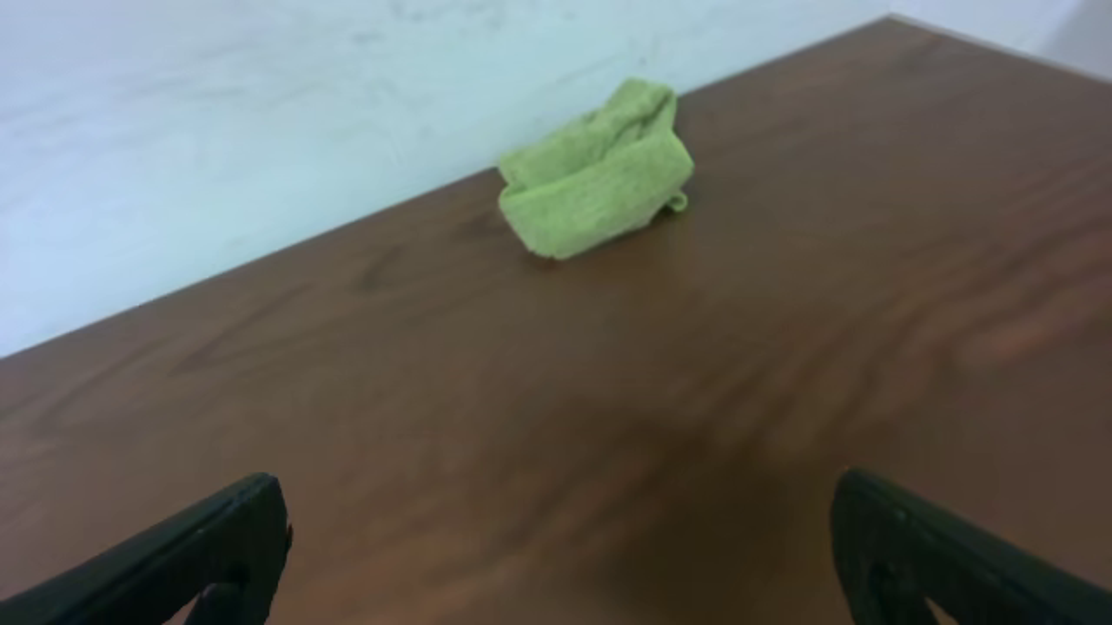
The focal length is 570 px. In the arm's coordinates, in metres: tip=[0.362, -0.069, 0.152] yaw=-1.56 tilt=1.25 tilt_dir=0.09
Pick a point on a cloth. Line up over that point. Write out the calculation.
Cloth: at (596, 179)
Going straight down, the gripper lands: below the image
Error right in the image: about 0.003 m
Error up in the image: about 0.280 m
Image right, in the arm's axes = (cos(yaw), sin(yaw)) = (cos(-1.56), sin(-1.56)) = (0.011, -1.000)
Image up, in the arm's axes = (-sin(yaw), cos(yaw)) = (1.000, 0.011)
Move = error right * image right + error up * image up = 0.003 * (0.011, -1.000) + 0.280 * (1.000, 0.011) = (0.280, 0.000) m
New position = tip + move = (0.362, -0.069) + (0.280, 0.000) = (0.642, -0.069) m
Distance to move = sqrt(0.280^2 + 0.000^2) = 0.280 m
Lined up already (within 0.02 m)? 0.280 >= 0.02, so no
